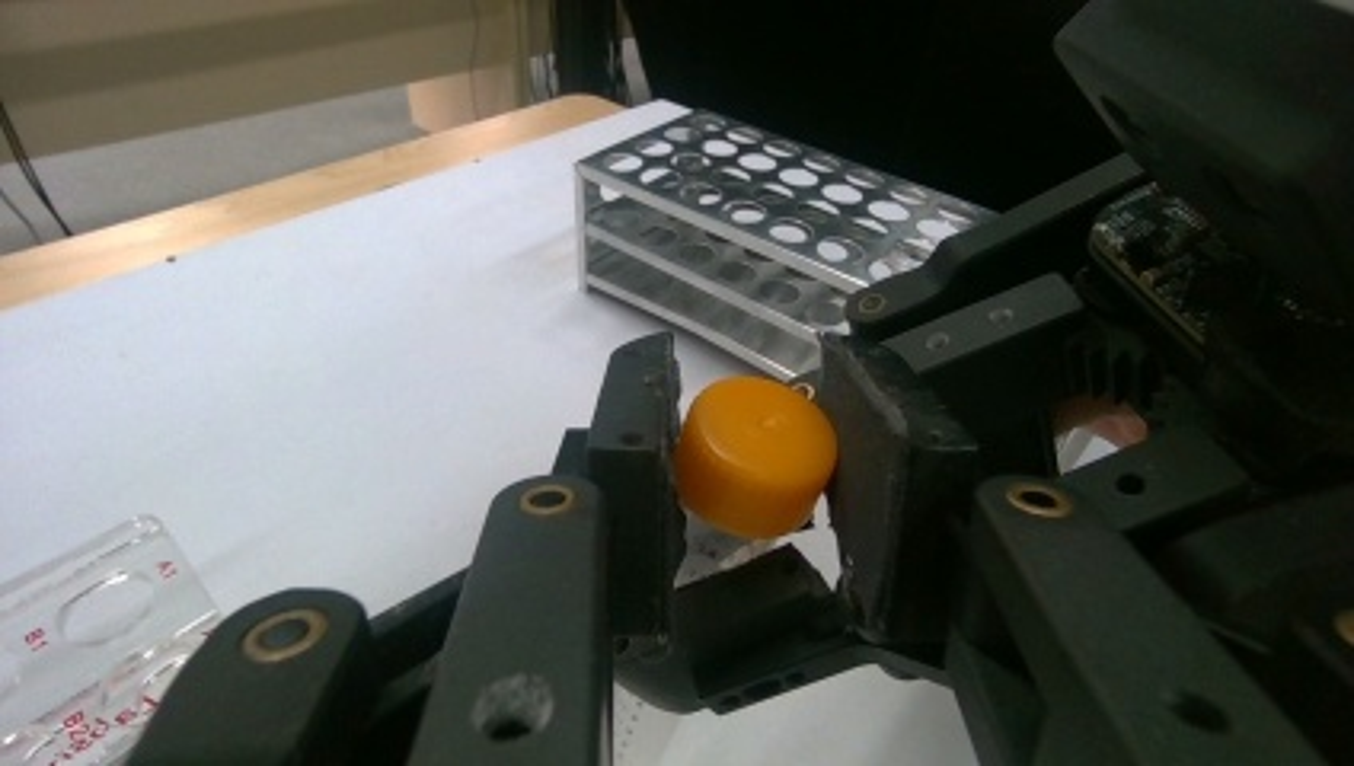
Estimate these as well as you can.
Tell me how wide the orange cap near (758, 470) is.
The orange cap near (758, 470): about 0.8 in.

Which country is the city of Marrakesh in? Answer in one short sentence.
Marrakesh is in Morocco.

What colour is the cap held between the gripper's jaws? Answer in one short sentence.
The cap is orange.

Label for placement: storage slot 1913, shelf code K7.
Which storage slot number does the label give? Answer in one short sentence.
The label gives storage slot 1913.

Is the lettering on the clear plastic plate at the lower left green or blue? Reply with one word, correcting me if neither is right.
Red

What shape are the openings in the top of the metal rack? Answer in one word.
Round

